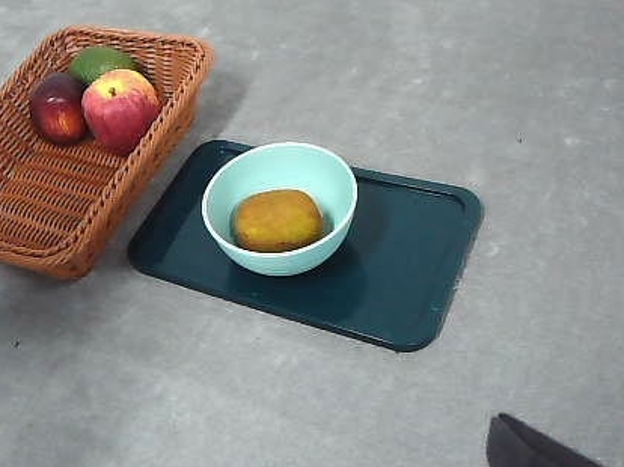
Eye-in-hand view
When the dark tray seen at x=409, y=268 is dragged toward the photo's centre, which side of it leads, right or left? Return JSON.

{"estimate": "left"}

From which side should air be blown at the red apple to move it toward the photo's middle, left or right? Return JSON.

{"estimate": "left"}

